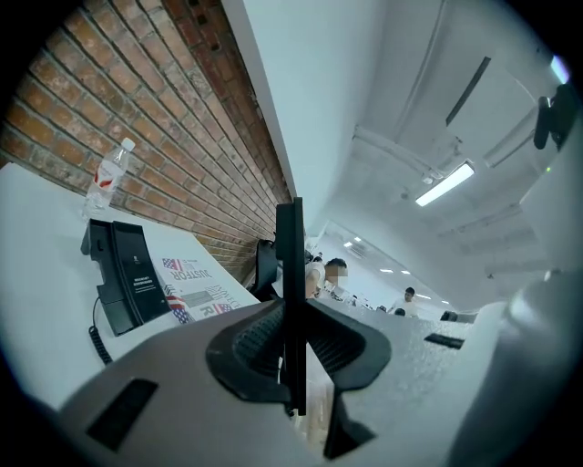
Is it the case that the surface at 351,160 lies farther from the camera than the surface at 370,134?
A) Yes
B) No
Answer: A
what's the real distance the surface at 231,256 to the surface at 325,160
A) 1.33 metres
B) 2.21 metres
Answer: A
How far back from the lens is the surface at 272,264?
A) 5.76 metres
B) 1.46 metres
C) 3.65 metres
D) 2.31 metres
Answer: B
Determine whether the surface at 384,184 is located at a distance greater than 1 metre from the camera.
A) Yes
B) No
Answer: A
Estimate how far from the lens the surface at 360,159 is.
A) 1.45 metres
B) 2.26 metres
C) 3.53 metres
Answer: B
If you measured straight from the surface at 351,160 to the surface at 272,264 with a ruler, what would you get?
A) 5.07 metres
B) 2.46 metres
Answer: B
Tell me the distance from the camera to the surface at 231,256.
A) 2.49 metres
B) 1.16 metres
Answer: B
Tell me the distance from the viewpoint to the surface at 325,160.
A) 1.33 metres
B) 6.36 metres
C) 2.24 metres
D) 3.78 metres
Answer: A
